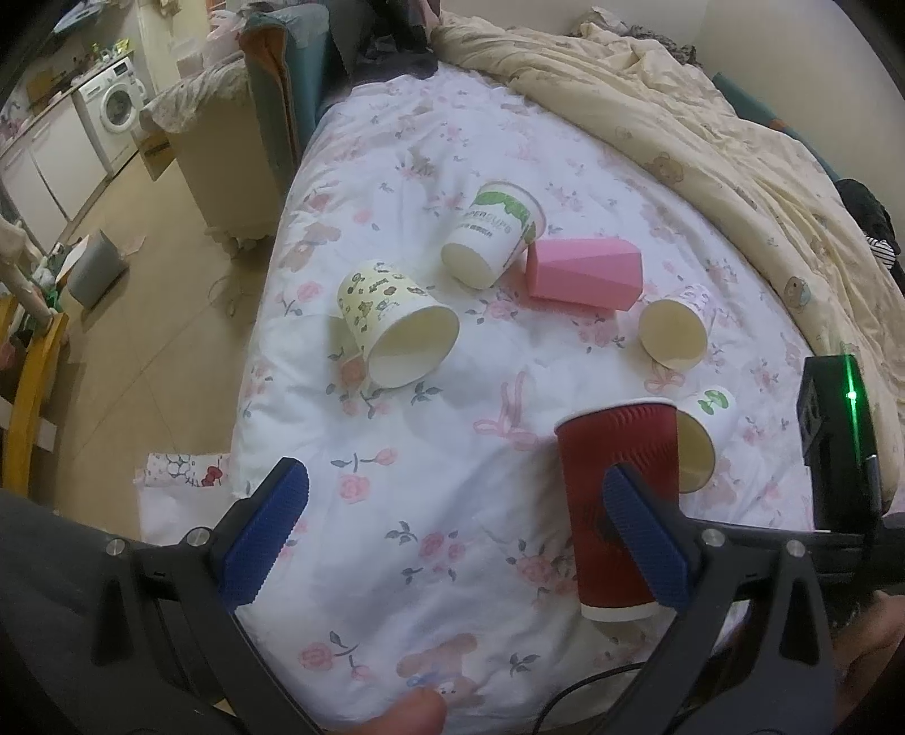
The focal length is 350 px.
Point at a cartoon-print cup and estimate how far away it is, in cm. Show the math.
Pixel: (397, 350)
Opposite edges: (338, 289), (438, 365)
Span in pixels = sqrt((438 - 338)**2 + (365 - 289)**2) = 126 px
True span ~ 9.1 cm
Depth = focal length * true span / span in pixels = 350 * 9.1 / 126 = 25.3 cm
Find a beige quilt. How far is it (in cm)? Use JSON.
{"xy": [661, 106], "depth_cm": 54.6}
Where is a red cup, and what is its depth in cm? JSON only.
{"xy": [636, 432], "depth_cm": 17.4}
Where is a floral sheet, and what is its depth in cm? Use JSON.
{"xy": [425, 565], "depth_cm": 18.7}
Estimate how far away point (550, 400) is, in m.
0.261
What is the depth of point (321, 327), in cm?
24.3
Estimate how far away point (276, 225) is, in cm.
79.2
